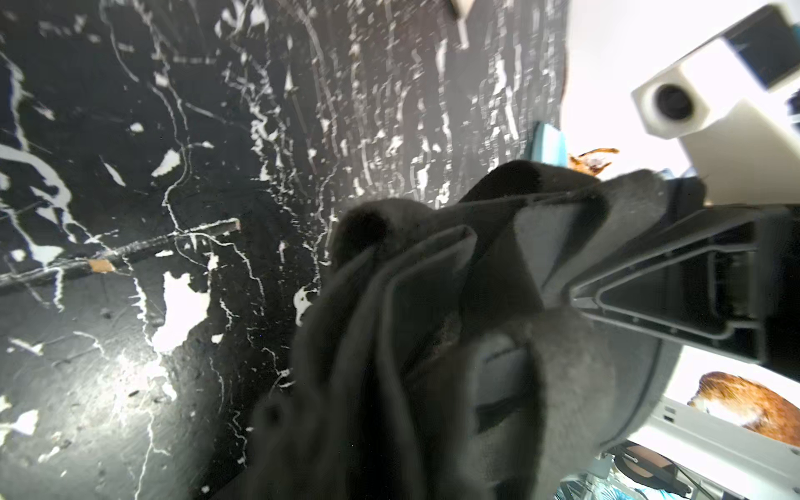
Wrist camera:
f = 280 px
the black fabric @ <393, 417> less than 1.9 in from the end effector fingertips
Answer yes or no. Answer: yes
